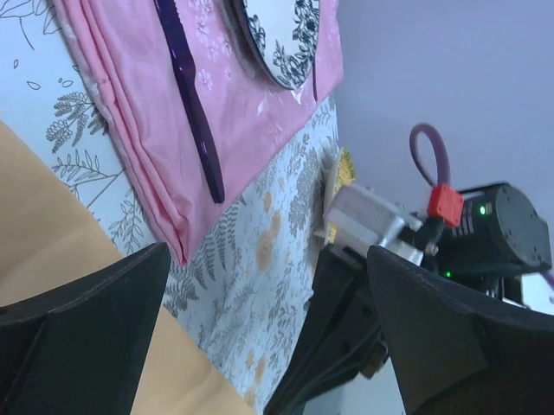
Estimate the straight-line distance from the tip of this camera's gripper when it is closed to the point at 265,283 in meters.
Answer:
0.250

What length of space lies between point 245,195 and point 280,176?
9.0 centimetres

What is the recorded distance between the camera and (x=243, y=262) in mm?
337

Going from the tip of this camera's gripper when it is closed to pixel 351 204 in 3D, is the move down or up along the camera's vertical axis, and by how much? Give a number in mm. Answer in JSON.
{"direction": "up", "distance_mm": 21}

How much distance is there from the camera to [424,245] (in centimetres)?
17.9

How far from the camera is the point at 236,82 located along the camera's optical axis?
0.939ft

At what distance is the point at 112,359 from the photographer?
0.099 m

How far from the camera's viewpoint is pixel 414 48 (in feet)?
1.850

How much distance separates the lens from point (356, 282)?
8.71 inches

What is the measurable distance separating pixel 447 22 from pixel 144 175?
55.5 cm

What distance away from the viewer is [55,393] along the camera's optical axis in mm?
73

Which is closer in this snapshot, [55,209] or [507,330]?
[507,330]

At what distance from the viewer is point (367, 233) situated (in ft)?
0.608

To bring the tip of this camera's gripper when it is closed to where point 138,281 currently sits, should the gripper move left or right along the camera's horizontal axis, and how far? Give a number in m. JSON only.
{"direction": "left", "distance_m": 0.044}

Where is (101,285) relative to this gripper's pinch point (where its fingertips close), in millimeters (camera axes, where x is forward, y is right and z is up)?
(-55, -46, -3)

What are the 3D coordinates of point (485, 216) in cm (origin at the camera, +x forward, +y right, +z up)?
(21.8, 14.0, -0.4)

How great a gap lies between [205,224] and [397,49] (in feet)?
1.660

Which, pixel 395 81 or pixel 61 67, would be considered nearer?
pixel 61 67

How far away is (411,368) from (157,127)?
0.560 ft

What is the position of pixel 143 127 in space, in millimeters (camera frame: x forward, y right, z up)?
(186, -70, 46)

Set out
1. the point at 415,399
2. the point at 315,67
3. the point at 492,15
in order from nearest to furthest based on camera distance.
1. the point at 415,399
2. the point at 315,67
3. the point at 492,15

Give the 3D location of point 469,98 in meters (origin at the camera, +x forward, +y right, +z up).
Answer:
(0.577, 0.342, 0.192)

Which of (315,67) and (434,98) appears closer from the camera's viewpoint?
(315,67)

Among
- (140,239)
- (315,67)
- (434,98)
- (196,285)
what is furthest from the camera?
(434,98)

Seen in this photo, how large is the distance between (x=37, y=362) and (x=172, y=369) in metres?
0.196

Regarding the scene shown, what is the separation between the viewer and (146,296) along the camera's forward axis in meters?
0.125

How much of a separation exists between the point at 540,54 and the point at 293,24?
1.323ft
